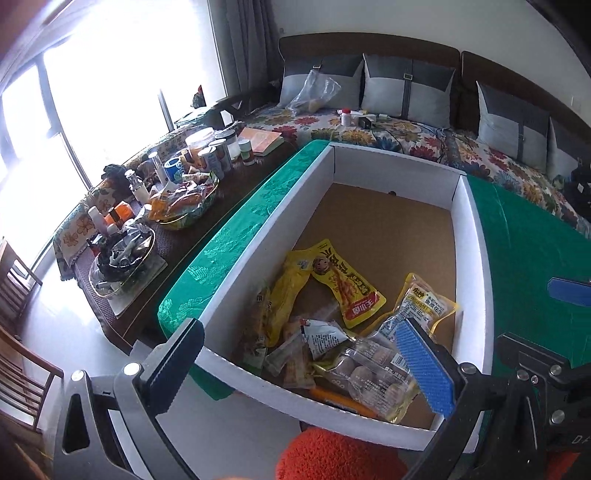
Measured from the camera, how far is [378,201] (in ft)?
1.530

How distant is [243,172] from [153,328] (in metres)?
0.593

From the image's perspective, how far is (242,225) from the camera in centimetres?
47.0

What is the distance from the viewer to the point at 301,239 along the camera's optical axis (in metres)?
0.412

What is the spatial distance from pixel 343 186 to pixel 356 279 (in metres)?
0.258

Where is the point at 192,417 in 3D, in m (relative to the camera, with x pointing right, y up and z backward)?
(-0.497, -0.771, -0.779)

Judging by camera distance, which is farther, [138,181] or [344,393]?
[138,181]

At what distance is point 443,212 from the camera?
1.404ft

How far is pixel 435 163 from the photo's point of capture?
0.387 m

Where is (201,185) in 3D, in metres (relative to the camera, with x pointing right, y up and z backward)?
(-0.280, 0.198, -0.600)

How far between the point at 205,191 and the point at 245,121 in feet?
3.045

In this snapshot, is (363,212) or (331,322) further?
(363,212)

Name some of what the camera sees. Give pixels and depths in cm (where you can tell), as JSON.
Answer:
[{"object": "white cardboard box", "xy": [474, 259], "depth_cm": 25.7}, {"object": "floral sofa", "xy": [406, 136], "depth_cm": 87.6}, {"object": "clear-and-yellow peanut pack", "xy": [424, 301]}, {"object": "dark side table", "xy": [236, 188], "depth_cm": 70.6}]

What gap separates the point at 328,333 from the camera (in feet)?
0.825

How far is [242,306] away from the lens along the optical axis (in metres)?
0.285

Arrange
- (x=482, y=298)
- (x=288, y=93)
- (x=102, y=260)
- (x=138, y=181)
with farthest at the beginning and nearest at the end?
(x=288, y=93) → (x=138, y=181) → (x=102, y=260) → (x=482, y=298)

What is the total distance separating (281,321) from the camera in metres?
0.297

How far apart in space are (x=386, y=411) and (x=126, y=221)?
839mm
